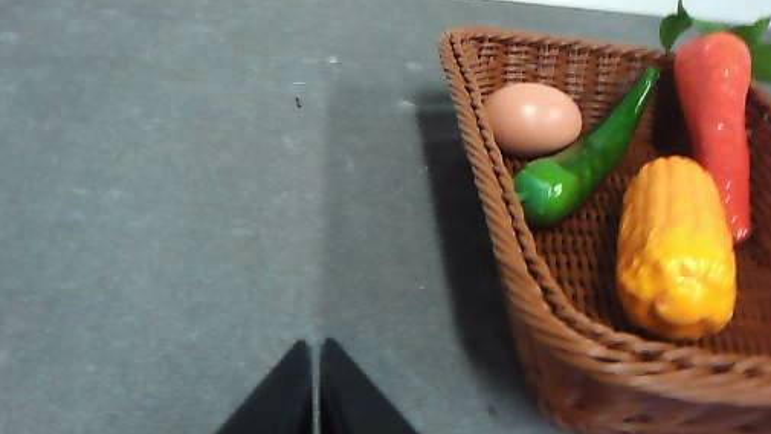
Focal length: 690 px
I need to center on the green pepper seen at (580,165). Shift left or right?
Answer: I'd say right.
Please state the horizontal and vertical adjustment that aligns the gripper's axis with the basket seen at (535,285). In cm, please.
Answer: Aligning the claw with the basket seen at (535,285) in gripper coordinates takes 7.3 centimeters to the right and 4.2 centimeters down.
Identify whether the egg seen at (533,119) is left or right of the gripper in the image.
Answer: That's right.
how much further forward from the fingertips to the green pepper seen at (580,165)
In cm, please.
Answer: The green pepper seen at (580,165) is 23.8 centimeters ahead.
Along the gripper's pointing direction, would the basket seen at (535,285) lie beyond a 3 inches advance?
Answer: Yes.
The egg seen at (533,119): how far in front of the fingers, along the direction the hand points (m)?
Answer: About 0.285 meters, forward only.
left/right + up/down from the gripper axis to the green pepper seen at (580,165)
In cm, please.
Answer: Aligning the claw with the green pepper seen at (580,165) in gripper coordinates takes 13.6 centimeters to the right and 4.3 centimeters down.
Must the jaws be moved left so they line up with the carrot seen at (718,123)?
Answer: No.
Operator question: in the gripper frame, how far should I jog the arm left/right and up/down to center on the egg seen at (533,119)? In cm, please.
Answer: The sideways and vertical offset from the gripper's axis to the egg seen at (533,119) is 12.4 centimeters to the right and 3.0 centimeters down.
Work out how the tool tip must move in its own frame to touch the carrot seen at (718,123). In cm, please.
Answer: The fingertips will meet the carrot seen at (718,123) after a gripper-frame move of 22.5 centimeters to the right, 3.0 centimeters down and 27.7 centimeters forward.
